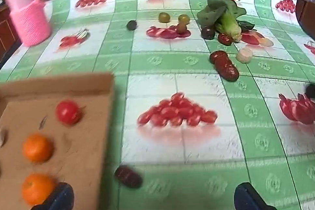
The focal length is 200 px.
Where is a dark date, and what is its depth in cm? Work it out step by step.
Position in the image: (127, 177)
Endpoints: (116, 169), (141, 186)
Size in the image = √((141 − 116)² + (186 − 169)²) = 30 px
Physical size ≈ 2.8 cm
Depth = focal length × physical size ÷ size in the image = 200 × 2.8 ÷ 30 = 18.7 cm
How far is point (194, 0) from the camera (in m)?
0.44
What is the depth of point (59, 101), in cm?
25.5
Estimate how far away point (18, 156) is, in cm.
20.3
